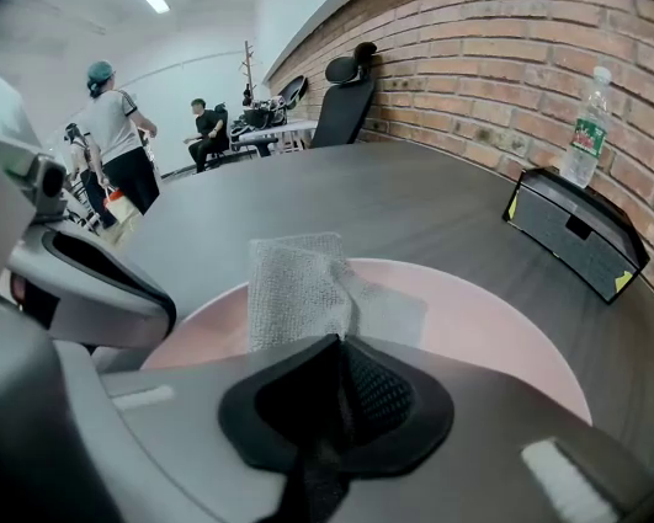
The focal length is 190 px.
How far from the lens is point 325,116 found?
30.53 inches

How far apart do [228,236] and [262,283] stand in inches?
4.75

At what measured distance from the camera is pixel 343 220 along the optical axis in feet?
0.724

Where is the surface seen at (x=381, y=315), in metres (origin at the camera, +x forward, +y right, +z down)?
(0.122, 0.037, 0.038)

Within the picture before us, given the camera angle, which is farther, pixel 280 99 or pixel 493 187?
pixel 280 99

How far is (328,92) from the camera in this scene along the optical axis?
0.759m

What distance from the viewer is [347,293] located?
0.414ft

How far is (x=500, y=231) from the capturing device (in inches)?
7.38

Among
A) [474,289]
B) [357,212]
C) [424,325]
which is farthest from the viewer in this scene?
[357,212]

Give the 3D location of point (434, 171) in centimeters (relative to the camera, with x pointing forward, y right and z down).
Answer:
(34.0, 23.5, -19.6)

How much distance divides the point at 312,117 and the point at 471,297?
5.605ft

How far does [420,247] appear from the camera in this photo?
179 mm

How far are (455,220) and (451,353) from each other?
0.605 ft

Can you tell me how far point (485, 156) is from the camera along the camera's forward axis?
35.0 centimetres

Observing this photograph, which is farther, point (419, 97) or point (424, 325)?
point (419, 97)

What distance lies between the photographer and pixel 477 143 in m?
0.355

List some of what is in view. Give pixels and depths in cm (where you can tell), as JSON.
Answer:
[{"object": "black box", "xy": [575, 238]}, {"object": "cloth", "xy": [294, 287], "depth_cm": 12.9}, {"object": "plate", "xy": [501, 336], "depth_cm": 8.1}, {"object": "clear bottle", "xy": [586, 127]}]

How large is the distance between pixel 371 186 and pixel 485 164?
15.27 inches
